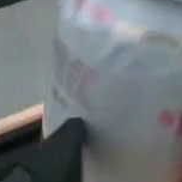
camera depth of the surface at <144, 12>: 4 inches
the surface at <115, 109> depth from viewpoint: 4 inches
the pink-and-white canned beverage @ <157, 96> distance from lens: 4 inches
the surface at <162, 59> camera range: 4 inches
